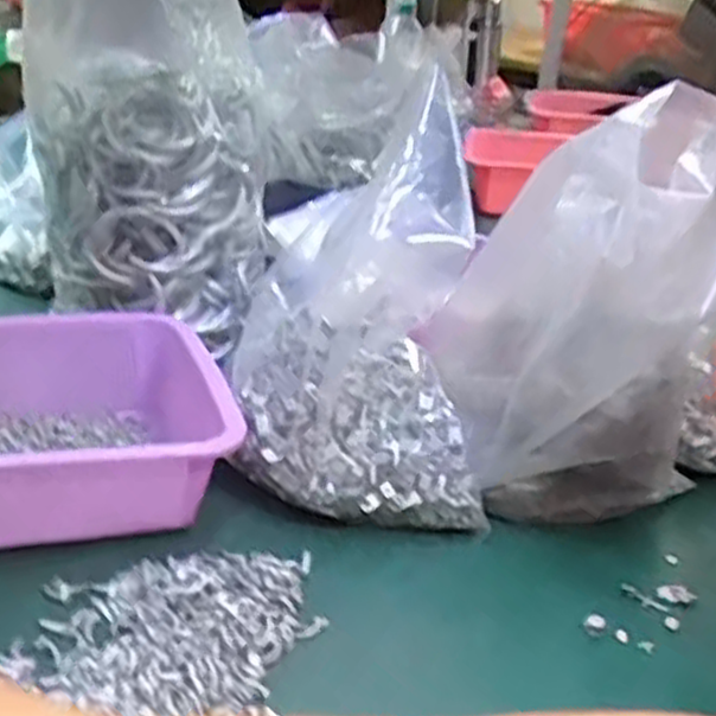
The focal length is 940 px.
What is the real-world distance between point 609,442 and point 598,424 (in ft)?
0.057

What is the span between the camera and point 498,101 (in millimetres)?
1634

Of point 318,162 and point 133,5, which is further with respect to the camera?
point 318,162

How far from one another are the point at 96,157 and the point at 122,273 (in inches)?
3.50

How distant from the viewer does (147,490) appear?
22.13 inches

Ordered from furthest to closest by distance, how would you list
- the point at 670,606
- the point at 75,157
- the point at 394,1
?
the point at 394,1 > the point at 75,157 > the point at 670,606

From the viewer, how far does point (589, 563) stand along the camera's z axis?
60.0cm

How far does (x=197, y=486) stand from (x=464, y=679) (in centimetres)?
19.6

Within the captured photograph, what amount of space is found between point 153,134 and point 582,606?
1.535ft

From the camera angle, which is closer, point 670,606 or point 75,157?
point 670,606

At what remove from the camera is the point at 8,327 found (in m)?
0.728

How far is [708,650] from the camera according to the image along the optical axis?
0.545 m

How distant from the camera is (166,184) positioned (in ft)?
2.352

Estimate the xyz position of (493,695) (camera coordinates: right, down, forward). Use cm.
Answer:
(7.7, 19.0, 52.1)

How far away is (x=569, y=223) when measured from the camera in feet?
1.823

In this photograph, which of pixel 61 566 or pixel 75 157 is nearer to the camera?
pixel 61 566

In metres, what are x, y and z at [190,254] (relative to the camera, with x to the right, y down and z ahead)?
(-0.135, -0.083, 0.757)

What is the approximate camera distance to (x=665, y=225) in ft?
1.790

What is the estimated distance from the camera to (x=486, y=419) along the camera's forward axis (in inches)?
25.58

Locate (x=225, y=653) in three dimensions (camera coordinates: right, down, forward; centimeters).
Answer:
(-7.1, 15.8, 49.2)

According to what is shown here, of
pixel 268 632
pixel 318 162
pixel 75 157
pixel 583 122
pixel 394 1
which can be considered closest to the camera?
pixel 268 632

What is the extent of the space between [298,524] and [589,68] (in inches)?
72.50

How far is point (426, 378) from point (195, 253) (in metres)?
0.218
